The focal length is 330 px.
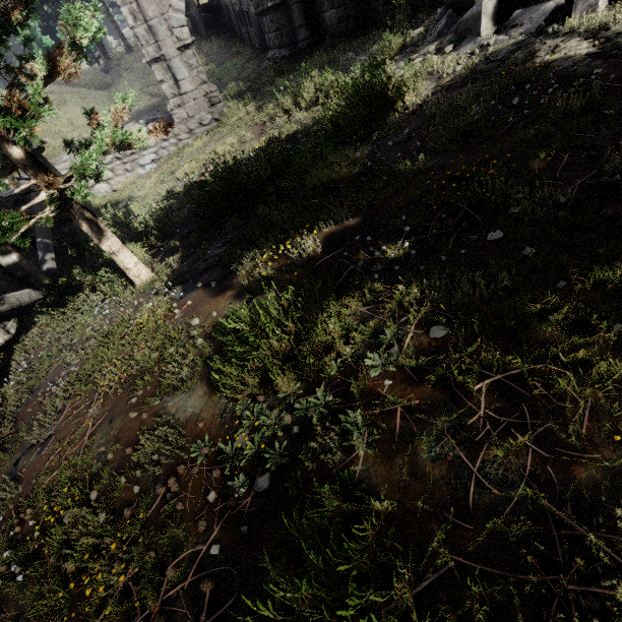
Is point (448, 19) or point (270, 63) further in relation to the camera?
point (270, 63)

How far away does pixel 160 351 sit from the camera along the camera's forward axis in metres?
4.06

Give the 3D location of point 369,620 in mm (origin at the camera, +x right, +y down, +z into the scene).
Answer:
(270, 1437, 1505)

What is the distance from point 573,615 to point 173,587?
2307 mm

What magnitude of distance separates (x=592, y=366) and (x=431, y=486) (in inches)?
44.9

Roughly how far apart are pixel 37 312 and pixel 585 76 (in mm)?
12016

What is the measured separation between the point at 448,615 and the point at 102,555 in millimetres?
2679

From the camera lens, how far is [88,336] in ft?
20.2

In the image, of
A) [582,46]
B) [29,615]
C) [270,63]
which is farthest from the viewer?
[270,63]

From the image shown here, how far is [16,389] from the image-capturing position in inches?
249

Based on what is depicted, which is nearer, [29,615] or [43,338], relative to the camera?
[29,615]

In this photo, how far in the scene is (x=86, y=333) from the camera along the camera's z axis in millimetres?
6192

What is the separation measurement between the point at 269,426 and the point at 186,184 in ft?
32.6

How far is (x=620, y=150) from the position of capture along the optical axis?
8.94 ft

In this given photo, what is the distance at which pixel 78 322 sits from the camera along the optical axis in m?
6.83

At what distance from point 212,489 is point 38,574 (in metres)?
1.77

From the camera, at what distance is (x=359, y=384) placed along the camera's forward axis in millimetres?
2455

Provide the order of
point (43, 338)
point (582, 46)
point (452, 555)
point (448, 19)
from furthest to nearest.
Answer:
point (43, 338)
point (448, 19)
point (582, 46)
point (452, 555)

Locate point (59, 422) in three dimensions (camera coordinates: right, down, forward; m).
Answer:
(-3.31, 1.47, 4.25)

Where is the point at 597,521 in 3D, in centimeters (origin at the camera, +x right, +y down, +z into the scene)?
(129, 95, 147)

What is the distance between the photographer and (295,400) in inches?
108

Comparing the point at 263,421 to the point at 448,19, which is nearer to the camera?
the point at 263,421

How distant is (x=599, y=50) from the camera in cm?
388
